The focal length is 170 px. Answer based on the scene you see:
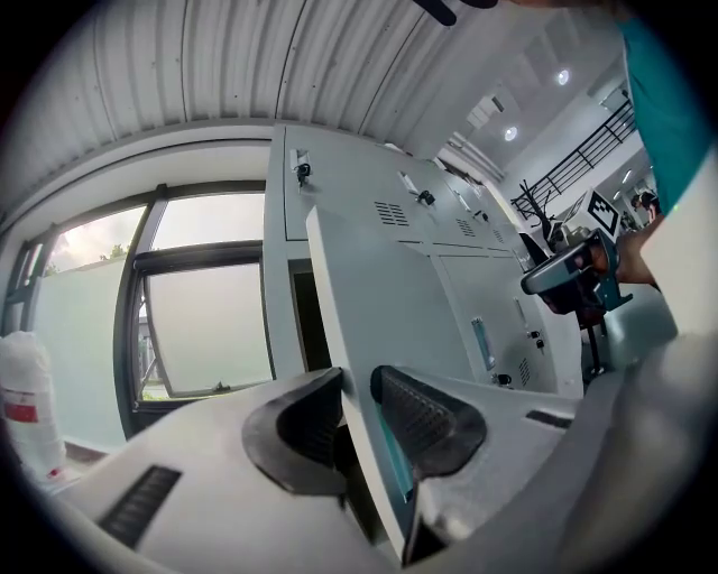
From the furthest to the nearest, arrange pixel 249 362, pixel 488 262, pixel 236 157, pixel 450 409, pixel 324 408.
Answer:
pixel 236 157, pixel 249 362, pixel 488 262, pixel 324 408, pixel 450 409

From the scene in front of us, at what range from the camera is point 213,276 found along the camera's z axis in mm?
820

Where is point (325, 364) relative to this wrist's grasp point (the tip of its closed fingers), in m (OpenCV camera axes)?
(-0.046, 0.035, 0.063)

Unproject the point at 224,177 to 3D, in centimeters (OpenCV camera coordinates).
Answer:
(-106.5, -84.4, 98.3)

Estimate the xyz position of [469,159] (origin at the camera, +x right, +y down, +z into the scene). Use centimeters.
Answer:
(321.2, -370.5, 380.3)

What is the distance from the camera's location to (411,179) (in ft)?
1.468

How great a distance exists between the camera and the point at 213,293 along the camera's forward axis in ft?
2.605

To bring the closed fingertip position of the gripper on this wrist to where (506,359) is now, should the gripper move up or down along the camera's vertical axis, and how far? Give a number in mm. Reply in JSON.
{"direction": "down", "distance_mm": 120}

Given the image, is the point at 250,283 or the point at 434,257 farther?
the point at 250,283

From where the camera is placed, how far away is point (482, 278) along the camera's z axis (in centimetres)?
38.0

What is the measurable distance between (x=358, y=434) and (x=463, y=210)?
2.211 ft

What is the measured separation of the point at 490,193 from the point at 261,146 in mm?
1651

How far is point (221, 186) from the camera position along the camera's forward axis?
1010 mm

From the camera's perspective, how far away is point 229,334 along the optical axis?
2.538ft

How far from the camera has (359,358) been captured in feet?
0.349

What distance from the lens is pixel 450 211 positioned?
0.461 metres

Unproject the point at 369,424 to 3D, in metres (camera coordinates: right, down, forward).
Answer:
(0.006, 0.093, 0.094)

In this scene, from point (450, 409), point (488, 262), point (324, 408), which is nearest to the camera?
point (450, 409)

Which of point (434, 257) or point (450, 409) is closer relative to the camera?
point (450, 409)

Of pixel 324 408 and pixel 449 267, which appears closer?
pixel 324 408

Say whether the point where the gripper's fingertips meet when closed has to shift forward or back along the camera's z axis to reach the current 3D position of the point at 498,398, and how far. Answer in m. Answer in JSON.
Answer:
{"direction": "back", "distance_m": 0.064}

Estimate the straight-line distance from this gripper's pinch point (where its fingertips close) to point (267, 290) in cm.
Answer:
14.3

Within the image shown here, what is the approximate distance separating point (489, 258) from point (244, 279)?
1179mm

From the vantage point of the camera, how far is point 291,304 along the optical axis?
186mm

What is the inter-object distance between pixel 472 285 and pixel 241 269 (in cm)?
112.7

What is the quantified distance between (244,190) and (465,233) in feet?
4.982

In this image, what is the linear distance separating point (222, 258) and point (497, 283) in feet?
4.109
